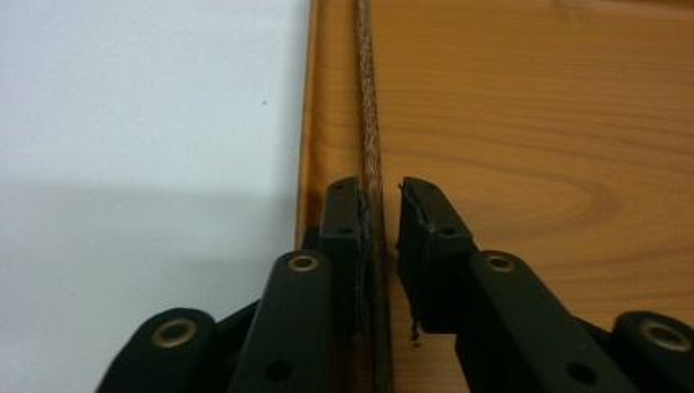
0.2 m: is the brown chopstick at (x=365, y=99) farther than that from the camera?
No.

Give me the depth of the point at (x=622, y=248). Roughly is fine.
13 cm.

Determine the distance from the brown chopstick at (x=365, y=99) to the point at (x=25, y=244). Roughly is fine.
12 cm.

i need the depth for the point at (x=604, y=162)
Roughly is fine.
14 cm.

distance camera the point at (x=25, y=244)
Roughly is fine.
10 cm.

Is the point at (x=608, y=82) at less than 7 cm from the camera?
No.

